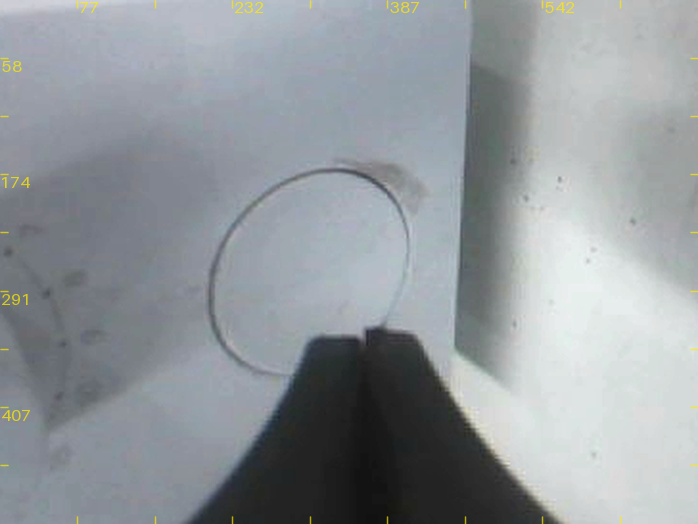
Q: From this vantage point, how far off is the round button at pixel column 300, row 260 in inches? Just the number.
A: 6.1
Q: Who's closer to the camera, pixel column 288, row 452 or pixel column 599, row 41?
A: pixel column 288, row 452
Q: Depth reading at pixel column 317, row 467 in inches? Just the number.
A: 3.4
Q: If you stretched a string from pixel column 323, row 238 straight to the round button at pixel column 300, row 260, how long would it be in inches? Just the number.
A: 0.2
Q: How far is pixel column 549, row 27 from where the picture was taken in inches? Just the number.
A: 6.4
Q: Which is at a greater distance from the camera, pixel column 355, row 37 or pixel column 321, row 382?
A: pixel column 355, row 37
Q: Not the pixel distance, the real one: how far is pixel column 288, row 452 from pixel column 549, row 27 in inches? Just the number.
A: 4.0
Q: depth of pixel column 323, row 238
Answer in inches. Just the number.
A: 6.2
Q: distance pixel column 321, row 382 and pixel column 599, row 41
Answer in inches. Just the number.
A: 3.3
